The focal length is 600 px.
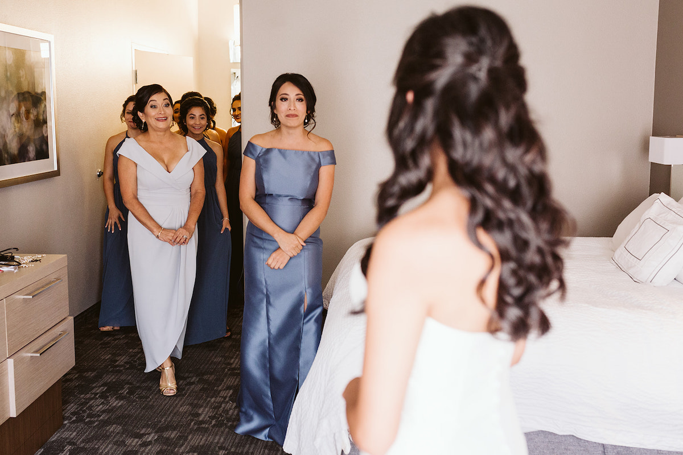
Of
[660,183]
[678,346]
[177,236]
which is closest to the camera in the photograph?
[678,346]

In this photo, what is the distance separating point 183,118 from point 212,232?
91 centimetres

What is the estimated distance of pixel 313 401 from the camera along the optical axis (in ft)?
7.63

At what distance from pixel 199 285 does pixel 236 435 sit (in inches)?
56.2

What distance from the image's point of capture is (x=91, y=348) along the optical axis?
3.93 m

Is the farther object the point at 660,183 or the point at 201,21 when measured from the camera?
the point at 201,21

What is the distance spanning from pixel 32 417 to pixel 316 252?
144 cm

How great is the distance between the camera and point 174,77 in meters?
5.93

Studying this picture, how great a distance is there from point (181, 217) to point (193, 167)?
0.31m

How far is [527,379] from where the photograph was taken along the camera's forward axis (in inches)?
86.2

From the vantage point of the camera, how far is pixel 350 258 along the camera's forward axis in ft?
10.9

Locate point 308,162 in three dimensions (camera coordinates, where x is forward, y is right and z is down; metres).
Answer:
(2.81, -0.16, -0.31)

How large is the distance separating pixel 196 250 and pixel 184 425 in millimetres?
1183

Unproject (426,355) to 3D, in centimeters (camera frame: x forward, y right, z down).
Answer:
(99, 14, 21)

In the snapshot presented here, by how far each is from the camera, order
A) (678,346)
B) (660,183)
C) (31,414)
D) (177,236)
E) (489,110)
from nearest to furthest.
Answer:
(489,110), (678,346), (31,414), (177,236), (660,183)

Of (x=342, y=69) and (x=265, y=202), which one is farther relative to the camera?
(x=342, y=69)

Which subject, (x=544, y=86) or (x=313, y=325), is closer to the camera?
(x=313, y=325)

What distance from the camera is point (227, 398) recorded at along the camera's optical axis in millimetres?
3217

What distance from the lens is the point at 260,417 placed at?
2.87m

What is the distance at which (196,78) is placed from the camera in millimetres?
7699

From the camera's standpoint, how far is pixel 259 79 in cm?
406

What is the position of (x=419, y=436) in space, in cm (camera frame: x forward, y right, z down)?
(104, 14, 36)

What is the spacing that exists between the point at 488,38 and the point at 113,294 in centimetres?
400
